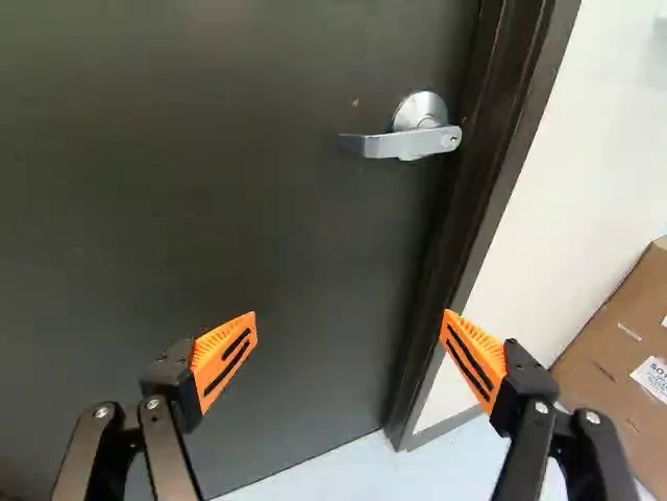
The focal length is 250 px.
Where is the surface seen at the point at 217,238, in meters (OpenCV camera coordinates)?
(-0.171, -0.031, 0.340)

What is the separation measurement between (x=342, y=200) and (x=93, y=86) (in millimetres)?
285

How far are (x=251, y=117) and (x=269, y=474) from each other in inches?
39.87

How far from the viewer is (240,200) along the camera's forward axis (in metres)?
0.33

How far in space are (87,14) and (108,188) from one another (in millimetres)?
156

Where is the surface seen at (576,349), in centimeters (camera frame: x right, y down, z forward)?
(81.4, 30.5, 83.8)

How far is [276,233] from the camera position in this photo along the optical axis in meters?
0.36

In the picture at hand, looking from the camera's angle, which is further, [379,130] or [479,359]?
[379,130]

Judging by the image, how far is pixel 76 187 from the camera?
10.32 inches

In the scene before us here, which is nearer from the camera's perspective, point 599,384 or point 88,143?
point 88,143

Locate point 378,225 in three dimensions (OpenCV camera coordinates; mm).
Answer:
(61, -58, 409)

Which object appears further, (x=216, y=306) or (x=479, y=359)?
(x=216, y=306)

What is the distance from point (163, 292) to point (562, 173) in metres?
0.62

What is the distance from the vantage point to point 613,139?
0.37 m

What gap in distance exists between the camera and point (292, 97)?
28.1 centimetres

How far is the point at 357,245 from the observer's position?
41.8 cm

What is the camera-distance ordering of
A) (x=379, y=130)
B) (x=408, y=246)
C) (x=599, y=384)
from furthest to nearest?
(x=599, y=384)
(x=408, y=246)
(x=379, y=130)

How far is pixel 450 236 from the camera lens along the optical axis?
407 mm

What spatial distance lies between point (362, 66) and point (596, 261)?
2.293 feet

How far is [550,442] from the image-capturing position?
0.294 ft

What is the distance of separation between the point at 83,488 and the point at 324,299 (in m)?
0.39

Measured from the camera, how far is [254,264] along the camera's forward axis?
37.8cm

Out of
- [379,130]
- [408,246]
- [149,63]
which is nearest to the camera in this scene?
[149,63]
